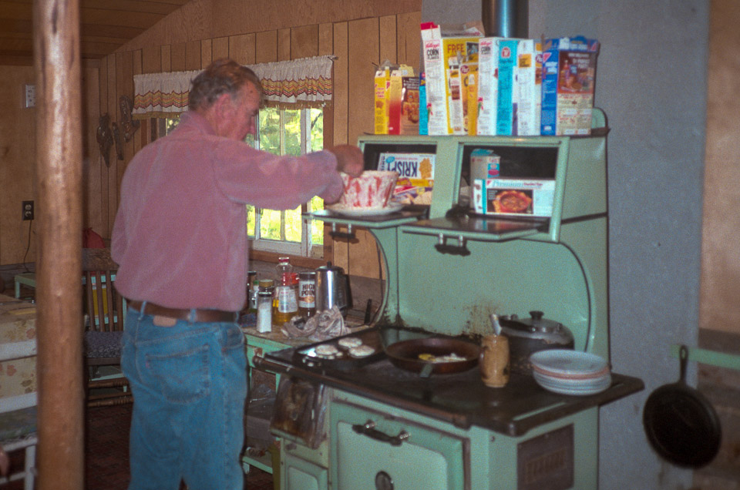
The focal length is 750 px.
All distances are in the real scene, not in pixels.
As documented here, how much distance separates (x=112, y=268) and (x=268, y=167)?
2254 millimetres

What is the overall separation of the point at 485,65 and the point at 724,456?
1.25 m

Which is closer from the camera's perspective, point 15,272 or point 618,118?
point 618,118

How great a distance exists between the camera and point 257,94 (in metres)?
2.22

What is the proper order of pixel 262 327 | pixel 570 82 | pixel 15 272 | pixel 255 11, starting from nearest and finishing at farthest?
pixel 570 82 → pixel 262 327 → pixel 255 11 → pixel 15 272

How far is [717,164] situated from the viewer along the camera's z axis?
2002 mm

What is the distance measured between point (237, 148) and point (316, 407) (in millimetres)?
829

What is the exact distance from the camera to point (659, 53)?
2.08m

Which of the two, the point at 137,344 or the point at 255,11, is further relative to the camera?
the point at 255,11

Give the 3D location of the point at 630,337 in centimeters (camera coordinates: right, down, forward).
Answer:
(78, 28, 222)

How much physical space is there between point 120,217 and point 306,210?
1793 millimetres

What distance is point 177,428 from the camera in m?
2.07

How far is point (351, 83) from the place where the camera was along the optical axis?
3.59 m

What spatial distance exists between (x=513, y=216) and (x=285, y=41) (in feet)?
7.47

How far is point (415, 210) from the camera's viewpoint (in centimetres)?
229

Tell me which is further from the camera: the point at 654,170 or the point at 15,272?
the point at 15,272

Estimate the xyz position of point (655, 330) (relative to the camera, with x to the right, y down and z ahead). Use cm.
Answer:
(83, 25, 217)

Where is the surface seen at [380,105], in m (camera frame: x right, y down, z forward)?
(0.03, -0.45, 2.44)

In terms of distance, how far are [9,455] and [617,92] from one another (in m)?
2.85

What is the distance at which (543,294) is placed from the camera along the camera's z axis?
7.18ft

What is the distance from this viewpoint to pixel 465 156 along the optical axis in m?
2.24

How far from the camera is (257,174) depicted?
192 cm

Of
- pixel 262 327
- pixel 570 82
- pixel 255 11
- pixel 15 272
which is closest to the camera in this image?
pixel 570 82
